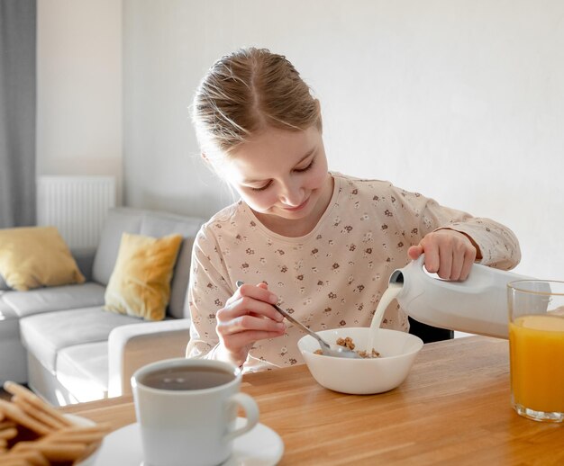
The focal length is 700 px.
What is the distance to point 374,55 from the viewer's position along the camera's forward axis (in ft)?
8.40

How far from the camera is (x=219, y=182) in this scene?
3.68 meters

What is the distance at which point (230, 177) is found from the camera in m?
1.29

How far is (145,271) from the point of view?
3.40 metres

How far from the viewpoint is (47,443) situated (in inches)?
20.9

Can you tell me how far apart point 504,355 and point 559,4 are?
1.17 meters

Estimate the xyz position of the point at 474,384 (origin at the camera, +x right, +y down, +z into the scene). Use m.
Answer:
(0.26, 0.21, 0.95)

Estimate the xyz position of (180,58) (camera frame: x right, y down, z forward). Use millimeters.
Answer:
(-604, -1040, 4180)

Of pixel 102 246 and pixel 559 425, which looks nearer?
pixel 559 425

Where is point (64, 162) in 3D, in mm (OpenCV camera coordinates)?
(-1546, -503, 4980)

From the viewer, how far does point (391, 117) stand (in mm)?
2488

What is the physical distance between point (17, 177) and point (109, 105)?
2.79 feet

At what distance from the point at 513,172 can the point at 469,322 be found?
1.14 m

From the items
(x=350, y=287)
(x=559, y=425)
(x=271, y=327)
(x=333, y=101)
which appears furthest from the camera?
(x=333, y=101)

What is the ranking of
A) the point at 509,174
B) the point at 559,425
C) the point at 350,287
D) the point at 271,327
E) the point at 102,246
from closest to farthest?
1. the point at 559,425
2. the point at 271,327
3. the point at 350,287
4. the point at 509,174
5. the point at 102,246

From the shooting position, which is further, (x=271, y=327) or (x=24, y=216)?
(x=24, y=216)

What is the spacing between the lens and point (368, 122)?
2609mm

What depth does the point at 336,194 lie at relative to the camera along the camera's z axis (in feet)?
4.81

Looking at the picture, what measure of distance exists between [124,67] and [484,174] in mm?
3555

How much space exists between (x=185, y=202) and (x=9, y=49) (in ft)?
5.26

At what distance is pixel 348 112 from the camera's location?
272 cm

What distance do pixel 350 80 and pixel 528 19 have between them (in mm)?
863

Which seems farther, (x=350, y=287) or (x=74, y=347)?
(x=74, y=347)
